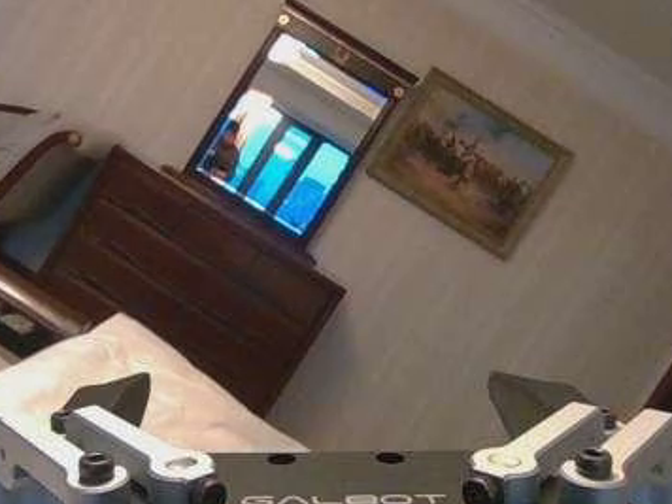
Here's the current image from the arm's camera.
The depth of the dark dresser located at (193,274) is 3.07 m.
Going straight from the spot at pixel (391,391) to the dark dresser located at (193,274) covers 1.18 m.
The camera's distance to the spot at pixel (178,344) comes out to 3.08 m.
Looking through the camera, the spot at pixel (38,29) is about 3.45 m away.
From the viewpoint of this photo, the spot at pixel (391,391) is 3.65 m away.
